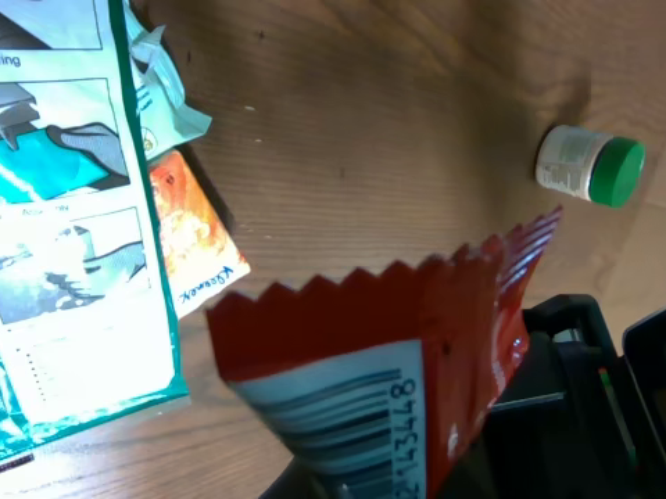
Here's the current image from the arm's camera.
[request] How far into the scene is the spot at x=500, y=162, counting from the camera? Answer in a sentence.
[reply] Measured from the camera, the spot at x=500, y=162 is 40.9 cm away.
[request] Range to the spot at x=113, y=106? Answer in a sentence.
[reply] The spot at x=113, y=106 lies at roughly 16.5 cm from the camera.
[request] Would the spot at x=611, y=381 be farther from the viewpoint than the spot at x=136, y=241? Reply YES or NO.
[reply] NO.
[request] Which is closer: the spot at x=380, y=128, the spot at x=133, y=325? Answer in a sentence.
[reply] For the spot at x=380, y=128 versus the spot at x=133, y=325, closer to the camera is the spot at x=133, y=325.
